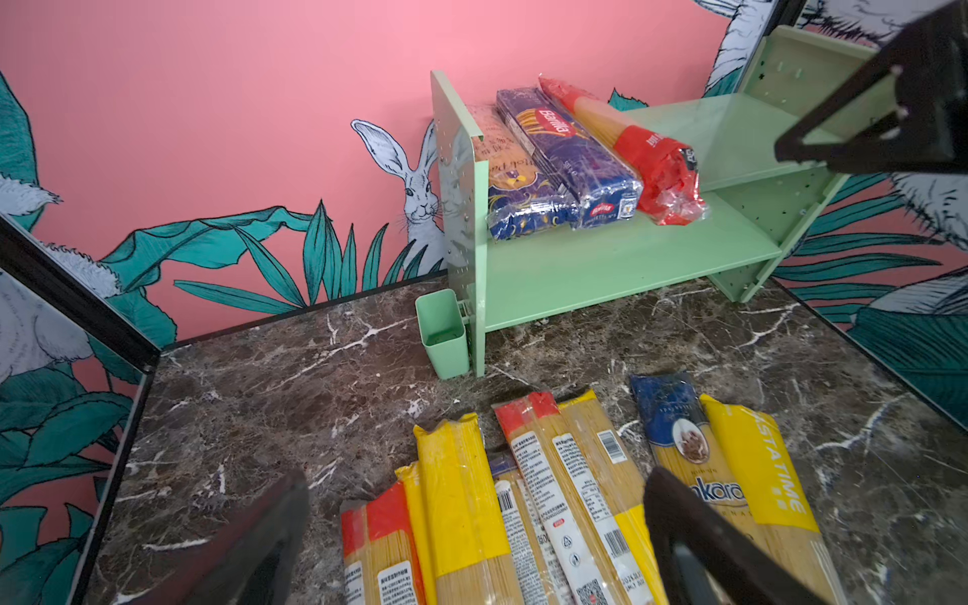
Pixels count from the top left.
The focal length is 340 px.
In the gripper's forward direction, the gap from the tips to the small green cup measures 16 in.
The blue Barilla pack at (572,158) lies at roughly 13 in from the camera.
The sideways and vertical offset from the gripper's axis to the blue Barilla pack at (572,158) is 4 in to the right and 2 in up.
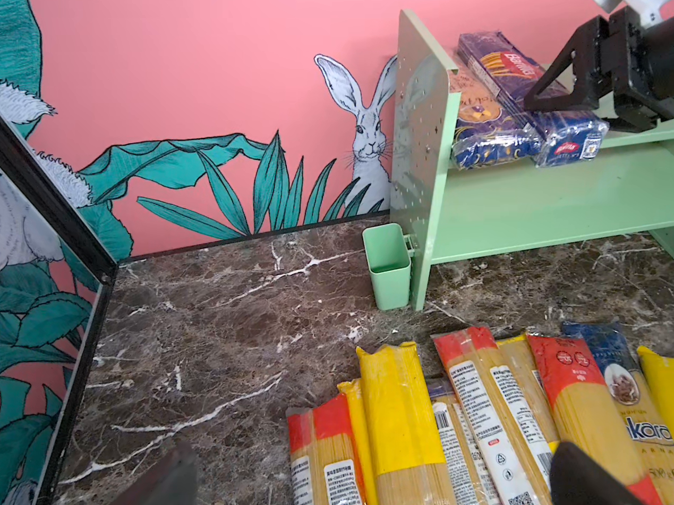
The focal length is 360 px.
In the gripper's forward direction, the gap from the tips to the Barilla pack at (574,132) measures 12 in.
The sideways and vertical offset from the gripper's axis to the Barilla pack at (574,132) is 8 in to the right and 1 in up.
